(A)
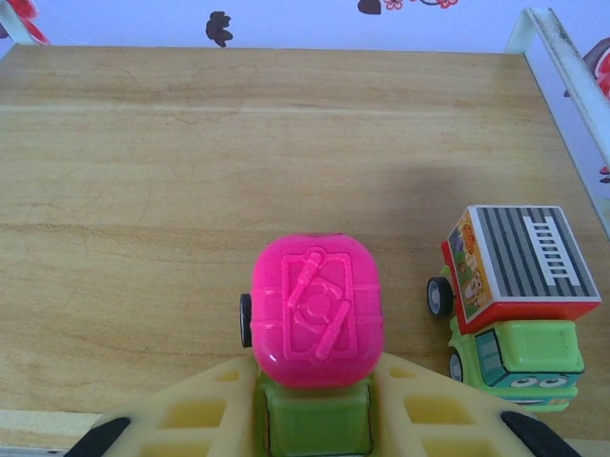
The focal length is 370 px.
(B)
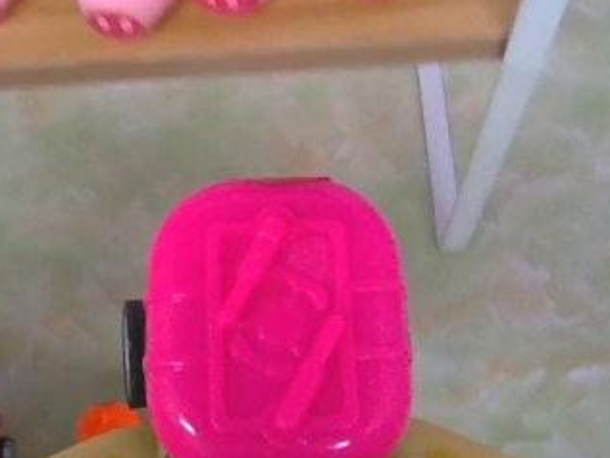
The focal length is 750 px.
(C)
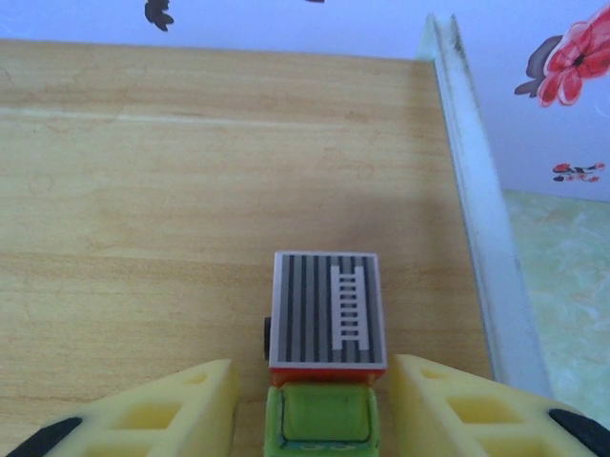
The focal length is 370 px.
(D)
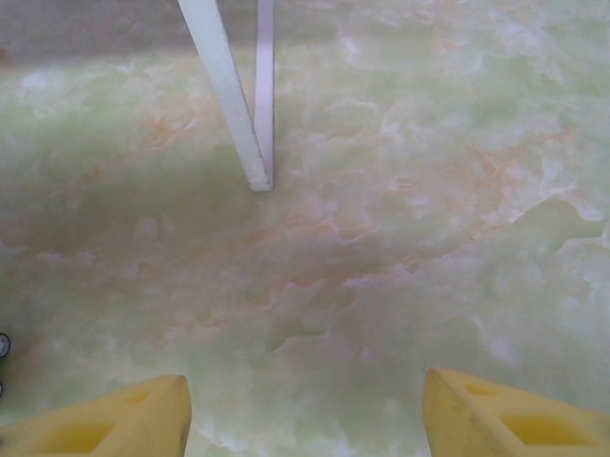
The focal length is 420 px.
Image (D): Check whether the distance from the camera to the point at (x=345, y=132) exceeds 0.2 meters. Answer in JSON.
{"result": true}
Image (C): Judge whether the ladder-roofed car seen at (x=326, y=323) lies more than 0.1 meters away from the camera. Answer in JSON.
{"result": false}
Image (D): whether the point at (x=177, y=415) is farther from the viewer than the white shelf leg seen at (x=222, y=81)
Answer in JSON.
{"result": false}
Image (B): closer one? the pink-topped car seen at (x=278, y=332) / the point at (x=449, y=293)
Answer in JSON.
{"result": "pink-topped car seen at (x=278, y=332)"}
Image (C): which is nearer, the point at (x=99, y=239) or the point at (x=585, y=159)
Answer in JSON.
{"result": "point at (x=99, y=239)"}
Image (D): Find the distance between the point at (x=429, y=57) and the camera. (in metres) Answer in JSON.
{"result_m": 0.282}
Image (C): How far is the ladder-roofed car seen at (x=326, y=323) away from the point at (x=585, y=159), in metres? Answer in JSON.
{"result_m": 0.571}
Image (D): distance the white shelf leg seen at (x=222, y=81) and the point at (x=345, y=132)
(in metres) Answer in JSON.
{"result_m": 0.114}
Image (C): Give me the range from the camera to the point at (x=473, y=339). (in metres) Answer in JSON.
{"result_m": 0.121}
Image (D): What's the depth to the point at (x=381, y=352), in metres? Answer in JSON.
{"result_m": 0.202}
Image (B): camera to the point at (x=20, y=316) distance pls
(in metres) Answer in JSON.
{"result_m": 0.349}
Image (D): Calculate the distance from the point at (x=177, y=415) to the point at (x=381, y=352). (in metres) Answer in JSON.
{"result_m": 0.135}
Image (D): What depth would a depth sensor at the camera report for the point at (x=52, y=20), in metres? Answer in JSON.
{"result_m": 0.327}
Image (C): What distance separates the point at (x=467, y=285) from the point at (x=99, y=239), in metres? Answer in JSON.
{"result_m": 0.134}
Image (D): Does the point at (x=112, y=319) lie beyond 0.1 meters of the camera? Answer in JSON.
{"result": true}
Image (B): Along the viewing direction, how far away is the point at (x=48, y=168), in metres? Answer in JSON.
{"result_m": 0.380}
